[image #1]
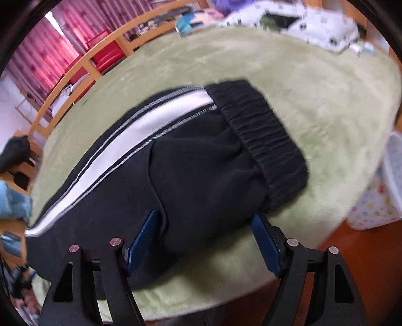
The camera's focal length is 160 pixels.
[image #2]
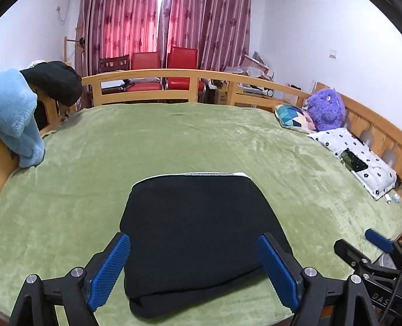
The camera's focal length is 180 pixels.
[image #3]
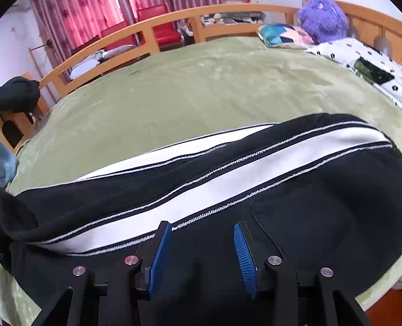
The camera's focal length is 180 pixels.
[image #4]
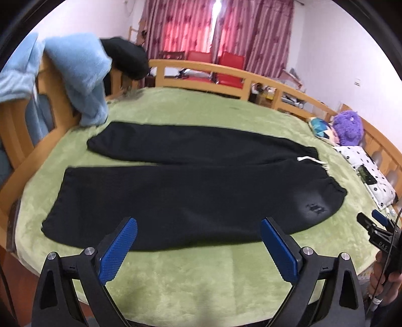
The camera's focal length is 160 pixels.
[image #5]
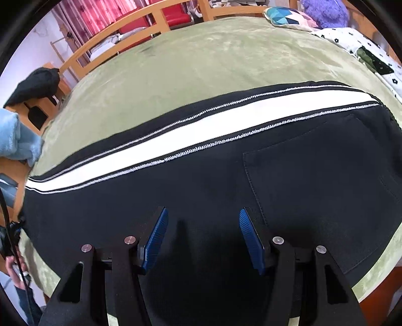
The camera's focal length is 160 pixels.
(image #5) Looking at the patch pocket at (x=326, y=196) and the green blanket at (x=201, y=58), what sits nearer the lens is the patch pocket.
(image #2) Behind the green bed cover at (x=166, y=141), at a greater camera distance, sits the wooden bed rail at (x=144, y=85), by 39 inches.
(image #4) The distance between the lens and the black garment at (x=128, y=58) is 24 inches.
